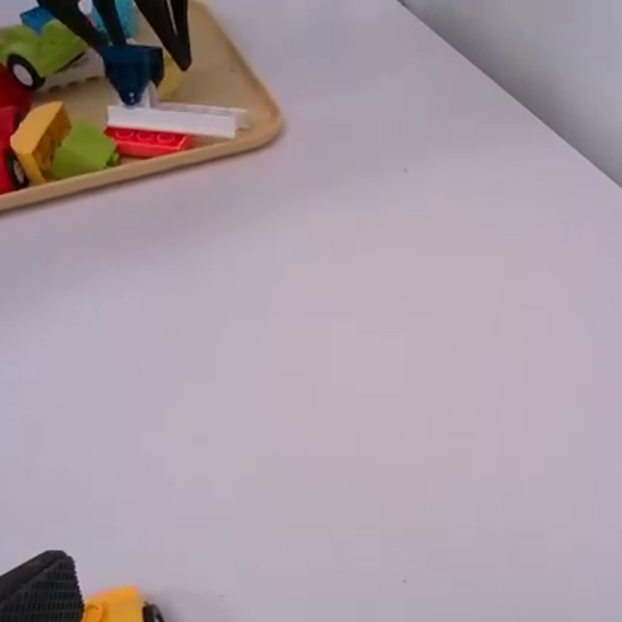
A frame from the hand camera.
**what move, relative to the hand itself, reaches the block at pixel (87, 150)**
Left 0.189 metres, then up 0.031 metres, then forward 0.357 metres.

